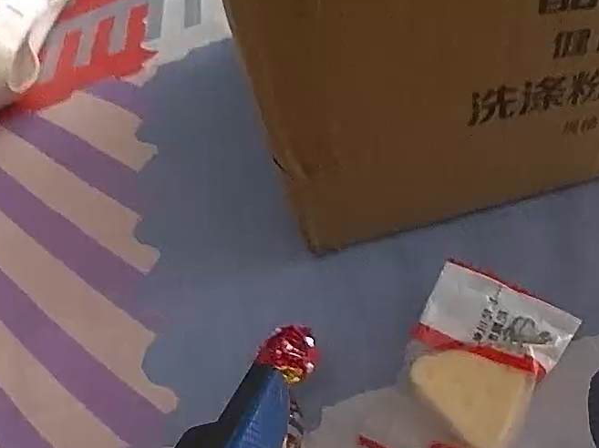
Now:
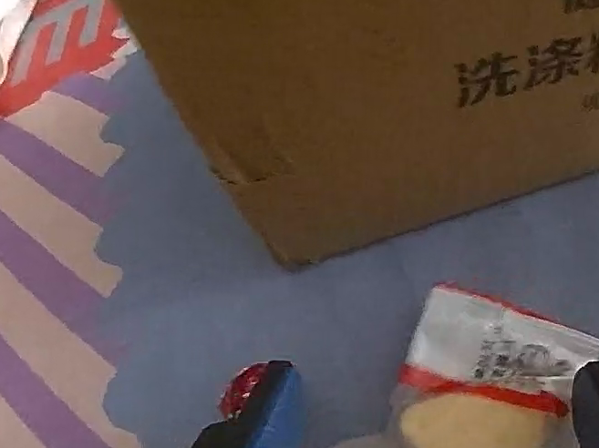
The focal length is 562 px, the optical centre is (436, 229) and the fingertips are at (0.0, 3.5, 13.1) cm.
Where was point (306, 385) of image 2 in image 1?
[328, 348]
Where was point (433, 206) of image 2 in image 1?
[441, 206]
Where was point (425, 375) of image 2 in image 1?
[434, 334]
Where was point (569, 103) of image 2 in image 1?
[553, 127]
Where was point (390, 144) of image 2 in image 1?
[416, 151]
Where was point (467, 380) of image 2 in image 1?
[468, 341]
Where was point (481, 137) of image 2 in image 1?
[484, 151]
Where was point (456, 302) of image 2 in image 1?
[463, 277]
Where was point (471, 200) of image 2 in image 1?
[470, 204]
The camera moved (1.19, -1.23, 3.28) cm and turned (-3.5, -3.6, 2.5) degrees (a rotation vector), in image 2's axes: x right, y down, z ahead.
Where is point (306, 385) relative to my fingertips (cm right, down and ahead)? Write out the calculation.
Same point in image 1: (328, 348)
Lens distortion: small
Without the rotation = (328, 348) rotated by (3.5, 3.6, -2.5) degrees = (370, 315)
Disparity in y = 315 - 385 = -70 px
Pixels from centre = 315 - 229 = 86 px
Depth = (focal length * move down - pixels from centre * move ahead) / disparity = (562 * (-1.23) - 86 * 3.28) / (-70) = (-691.26 - 282.08) / (-70) = -973.34 / (-70) = 13.9 cm
Right of the camera: about -3.4 cm
Down from the camera: about 4.0 cm
Offset = (right, down, depth) - fingertips = (-3.4, 4.0, 13.9) - (0.0, 3.5, 13.1) = (-3.4, 0.5, 0.8) cm
If I closed now, would that point be between the fingertips? maybe
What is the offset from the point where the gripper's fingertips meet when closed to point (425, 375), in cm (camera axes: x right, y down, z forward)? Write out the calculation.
Same point in image 1: (434, 334)
Lens distortion: small
Without the rotation = (434, 334) rotated by (3.5, 3.6, -2.5) degrees = (473, 298)
Disparity in y = 298 - 375 = -77 px
Pixels from centre = 298 - 229 = 69 px
Depth = (focal length * move down - pixels from centre * move ahead) / disparity = (562 * (-1.23) - 69 * 3.28) / (-77) = (-691.26 - 226.32) / (-77) = -917.58 / (-77) = 11.9 cm
Right of the camera = (x - centre x) * depth / focal length = (425 - 436) * 11.9 / 562 = -0.2 cm
Down from the camera = (y - centre y) * depth / focal length = (375 - 229) * 11.9 / 562 = 3.1 cm
Offset = (right, down, depth) - fingertips = (-0.2, 3.1, 11.9) - (0.0, 3.5, 13.1) = (-0.2, -0.4, -1.2) cm
If I closed now, would that point be between the fingertips? yes
